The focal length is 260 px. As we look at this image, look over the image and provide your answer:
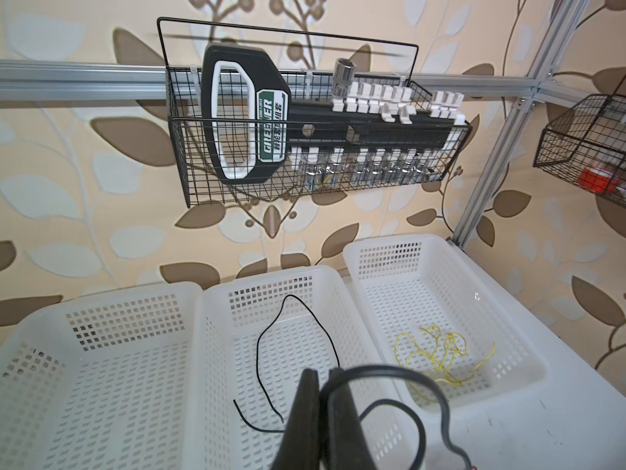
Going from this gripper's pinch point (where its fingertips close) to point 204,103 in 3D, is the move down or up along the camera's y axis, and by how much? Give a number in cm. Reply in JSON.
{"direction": "up", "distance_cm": 16.3}

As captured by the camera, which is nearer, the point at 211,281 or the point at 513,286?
the point at 211,281

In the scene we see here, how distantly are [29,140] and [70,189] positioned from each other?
66mm

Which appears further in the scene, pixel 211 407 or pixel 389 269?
pixel 389 269

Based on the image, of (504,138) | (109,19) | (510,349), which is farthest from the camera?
(504,138)

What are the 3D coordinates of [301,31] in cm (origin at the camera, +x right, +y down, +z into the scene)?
(-1.5, -25.0, 34.6)

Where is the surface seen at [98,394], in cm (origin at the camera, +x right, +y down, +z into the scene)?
(-34.4, 24.0, 43.6)

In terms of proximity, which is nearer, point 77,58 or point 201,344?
point 77,58

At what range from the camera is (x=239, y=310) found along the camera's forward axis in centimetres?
51.0

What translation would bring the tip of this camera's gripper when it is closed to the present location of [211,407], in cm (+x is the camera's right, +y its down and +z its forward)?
(-14.3, 17.1, 27.3)

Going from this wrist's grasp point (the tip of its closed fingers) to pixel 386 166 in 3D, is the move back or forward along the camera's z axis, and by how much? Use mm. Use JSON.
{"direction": "forward", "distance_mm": 253}

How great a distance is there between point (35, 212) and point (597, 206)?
97.9 cm

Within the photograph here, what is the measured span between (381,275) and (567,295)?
434 millimetres

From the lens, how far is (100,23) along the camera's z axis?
0.30 meters

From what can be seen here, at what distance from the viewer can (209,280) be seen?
1.824ft

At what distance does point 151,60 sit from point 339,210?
0.39 m

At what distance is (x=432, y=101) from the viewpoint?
1.043 ft

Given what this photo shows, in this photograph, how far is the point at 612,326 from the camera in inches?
20.54

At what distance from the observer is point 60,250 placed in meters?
0.42

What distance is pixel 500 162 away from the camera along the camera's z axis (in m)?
0.66

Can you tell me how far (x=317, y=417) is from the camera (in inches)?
2.79

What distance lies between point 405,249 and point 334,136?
1.336 ft

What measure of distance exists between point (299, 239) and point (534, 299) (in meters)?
0.63

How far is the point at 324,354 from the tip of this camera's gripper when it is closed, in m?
0.44

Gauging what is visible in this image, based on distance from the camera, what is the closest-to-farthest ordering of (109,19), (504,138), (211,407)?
1. (109,19)
2. (211,407)
3. (504,138)

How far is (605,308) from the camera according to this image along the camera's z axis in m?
0.53

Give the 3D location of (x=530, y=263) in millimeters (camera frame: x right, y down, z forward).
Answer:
(564, 68, 652)
